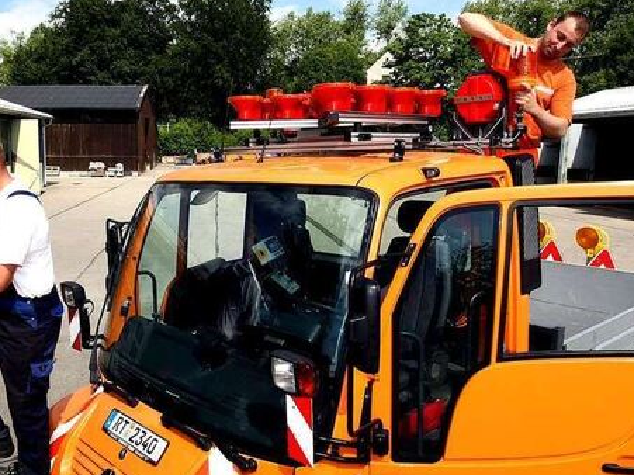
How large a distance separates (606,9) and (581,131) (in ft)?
112

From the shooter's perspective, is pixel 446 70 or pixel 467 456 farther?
pixel 446 70

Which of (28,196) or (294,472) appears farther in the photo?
(28,196)

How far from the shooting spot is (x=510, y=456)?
241cm

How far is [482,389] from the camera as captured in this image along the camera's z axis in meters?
2.38

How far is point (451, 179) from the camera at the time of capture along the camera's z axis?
2.65 meters

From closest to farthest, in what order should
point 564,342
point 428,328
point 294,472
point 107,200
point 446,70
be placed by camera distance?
point 294,472 → point 428,328 → point 564,342 → point 107,200 → point 446,70

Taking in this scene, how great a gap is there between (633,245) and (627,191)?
12046 millimetres

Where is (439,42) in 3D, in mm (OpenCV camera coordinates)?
(6012, -9647, 29688)

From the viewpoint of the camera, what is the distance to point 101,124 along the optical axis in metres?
31.4

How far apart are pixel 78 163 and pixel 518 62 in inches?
1250

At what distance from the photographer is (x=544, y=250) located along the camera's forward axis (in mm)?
5881

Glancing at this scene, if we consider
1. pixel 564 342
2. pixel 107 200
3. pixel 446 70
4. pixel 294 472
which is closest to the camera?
pixel 294 472

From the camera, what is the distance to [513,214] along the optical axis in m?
2.41

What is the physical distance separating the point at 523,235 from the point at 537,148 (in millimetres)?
1323

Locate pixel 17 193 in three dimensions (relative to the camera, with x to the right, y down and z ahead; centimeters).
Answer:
(-141, -21, 267)

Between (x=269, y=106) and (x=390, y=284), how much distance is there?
87.6 inches

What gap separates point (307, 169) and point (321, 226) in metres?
0.28

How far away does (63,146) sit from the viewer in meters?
31.4

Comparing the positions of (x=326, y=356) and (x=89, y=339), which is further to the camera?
(x=89, y=339)

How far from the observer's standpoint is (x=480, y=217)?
2531 mm

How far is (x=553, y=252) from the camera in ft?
20.0

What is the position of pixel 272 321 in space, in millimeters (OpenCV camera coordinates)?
(-183, 336, 2369)
